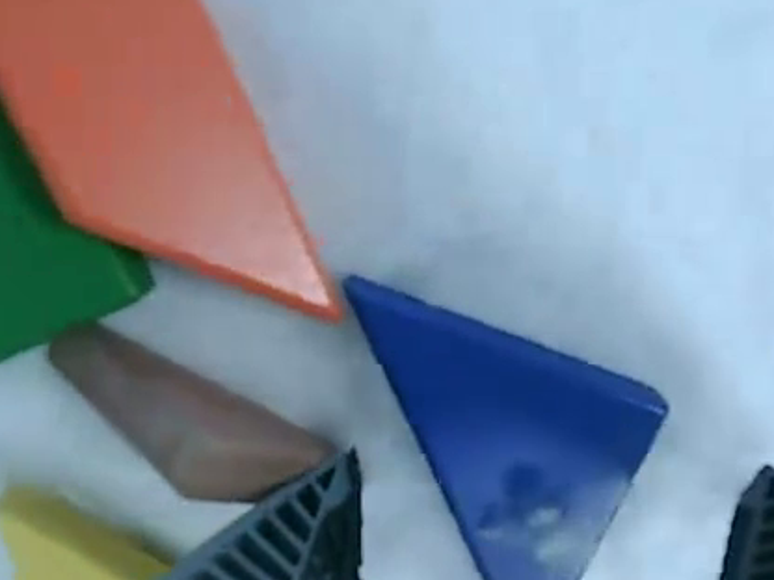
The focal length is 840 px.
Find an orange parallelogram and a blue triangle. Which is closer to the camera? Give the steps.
Orange parallelogram: pixel (97, 41), depth ≈ 9.1 cm
Blue triangle: pixel (534, 437), depth ≈ 11.5 cm
Compare the depths: 9.1 < 11.5
Answer: orange parallelogram
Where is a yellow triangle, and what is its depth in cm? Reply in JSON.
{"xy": [80, 567], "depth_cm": 11.6}
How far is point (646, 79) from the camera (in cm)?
10.8
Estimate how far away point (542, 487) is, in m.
0.118
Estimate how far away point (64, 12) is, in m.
0.090
